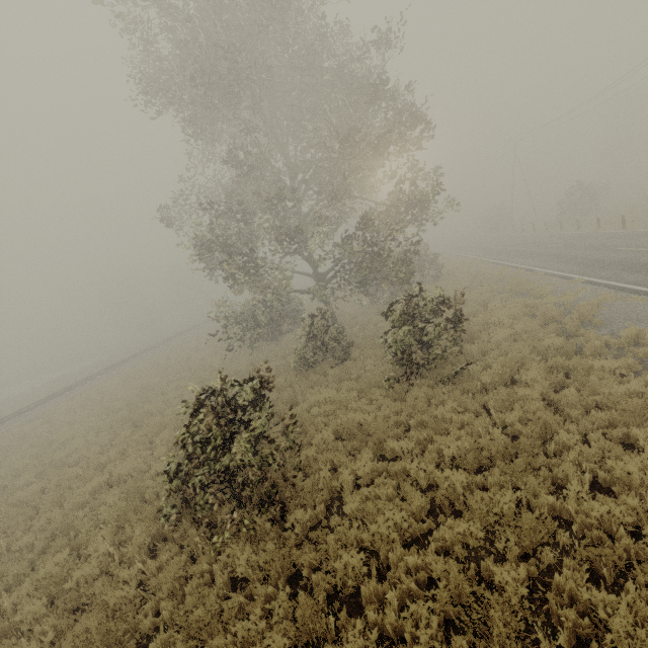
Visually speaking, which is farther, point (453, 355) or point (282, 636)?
point (453, 355)

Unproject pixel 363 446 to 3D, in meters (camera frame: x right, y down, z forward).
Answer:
(1.05, 3.20, 8.50)

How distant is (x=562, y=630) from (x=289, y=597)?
3862 mm

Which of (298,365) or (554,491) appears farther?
(298,365)

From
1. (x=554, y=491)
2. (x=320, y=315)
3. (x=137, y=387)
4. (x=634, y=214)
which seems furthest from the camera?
(x=634, y=214)

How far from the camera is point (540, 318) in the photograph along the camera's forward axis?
482 inches

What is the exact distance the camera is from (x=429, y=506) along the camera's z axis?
6.23m

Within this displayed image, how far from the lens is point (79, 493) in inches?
413

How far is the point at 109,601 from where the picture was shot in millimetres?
5766

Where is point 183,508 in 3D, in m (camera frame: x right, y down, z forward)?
(-3.16, 4.17, 7.30)

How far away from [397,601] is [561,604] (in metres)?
2.08

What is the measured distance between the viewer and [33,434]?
19.6 m

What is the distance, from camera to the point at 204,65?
1542cm

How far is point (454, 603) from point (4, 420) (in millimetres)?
31344

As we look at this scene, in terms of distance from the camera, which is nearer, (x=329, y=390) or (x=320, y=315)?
(x=329, y=390)

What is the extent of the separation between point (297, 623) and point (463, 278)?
2217cm

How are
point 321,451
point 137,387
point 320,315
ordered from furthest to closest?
point 137,387, point 320,315, point 321,451

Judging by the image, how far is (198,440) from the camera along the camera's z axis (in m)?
6.41

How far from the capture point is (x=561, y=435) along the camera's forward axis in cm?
644

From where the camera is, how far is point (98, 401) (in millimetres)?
22531

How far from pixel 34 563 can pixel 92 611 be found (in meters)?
3.70

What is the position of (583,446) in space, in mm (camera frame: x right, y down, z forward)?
(5173, 2430, 6453)
